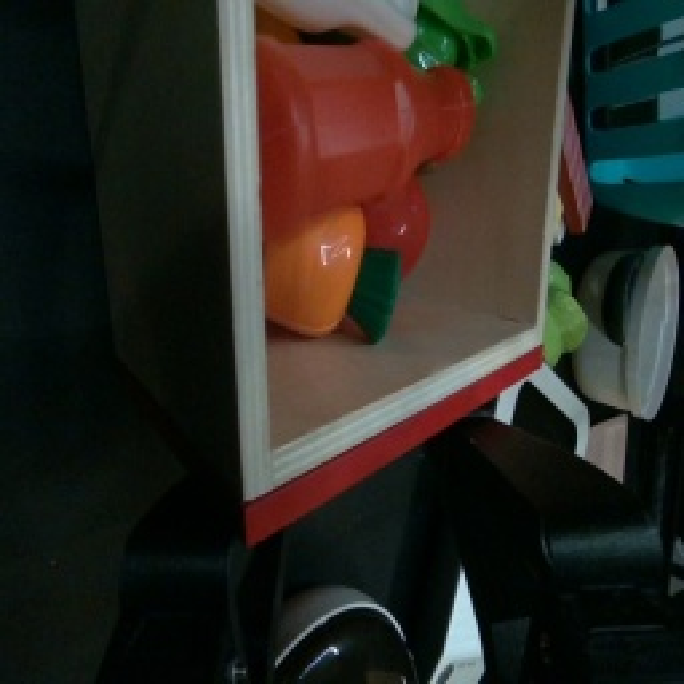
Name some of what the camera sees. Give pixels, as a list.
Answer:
- drawer (439, 332)

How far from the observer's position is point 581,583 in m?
0.071

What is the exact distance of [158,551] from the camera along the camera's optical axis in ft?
0.229

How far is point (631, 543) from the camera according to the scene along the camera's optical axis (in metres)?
0.072

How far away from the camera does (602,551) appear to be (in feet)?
0.235

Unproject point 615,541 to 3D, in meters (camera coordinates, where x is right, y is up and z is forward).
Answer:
(0.047, -0.025, 0.072)

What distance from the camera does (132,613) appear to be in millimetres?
68

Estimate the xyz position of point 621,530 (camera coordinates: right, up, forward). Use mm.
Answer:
(48, -24, 72)

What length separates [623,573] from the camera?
0.072 metres

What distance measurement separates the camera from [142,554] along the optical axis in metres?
0.069

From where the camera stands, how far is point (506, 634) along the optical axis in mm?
99
